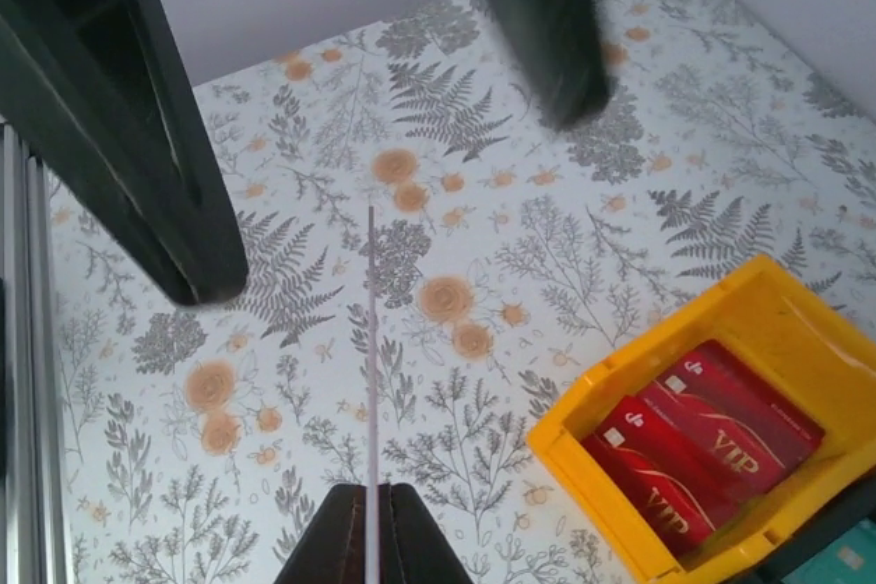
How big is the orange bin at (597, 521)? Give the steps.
True size ≈ 18.3 cm
Edge pixels: (596, 527), (855, 329)
Size in pixels = √((855 - 596)² + (527 - 329)²) = 326 px
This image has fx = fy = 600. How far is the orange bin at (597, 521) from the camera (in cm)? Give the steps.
Distance = focal length · true size / size in pixels = 600 · 18.3 / 326 = 33.7 cm
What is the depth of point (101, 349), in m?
0.499
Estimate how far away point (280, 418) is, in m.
0.445
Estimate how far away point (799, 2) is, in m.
0.521
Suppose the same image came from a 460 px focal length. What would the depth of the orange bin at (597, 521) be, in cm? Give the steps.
Distance = focal length · true size / size in pixels = 460 · 18.3 / 326 = 25.8 cm
